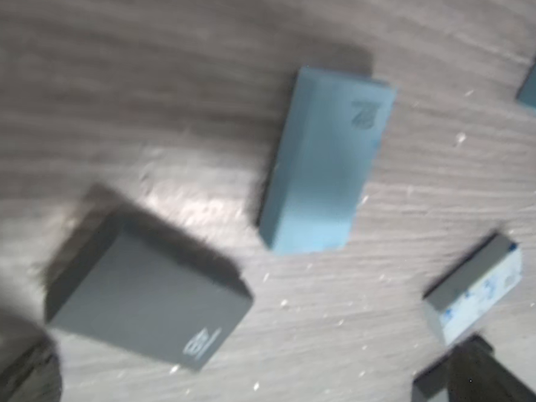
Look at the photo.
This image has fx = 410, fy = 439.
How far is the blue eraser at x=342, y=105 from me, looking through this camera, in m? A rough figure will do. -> 0.09 m
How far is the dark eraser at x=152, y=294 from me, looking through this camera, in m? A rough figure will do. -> 0.09 m
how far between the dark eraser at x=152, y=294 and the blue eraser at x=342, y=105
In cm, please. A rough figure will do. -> 6 cm
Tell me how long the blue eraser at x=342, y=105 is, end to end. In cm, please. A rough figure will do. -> 4 cm
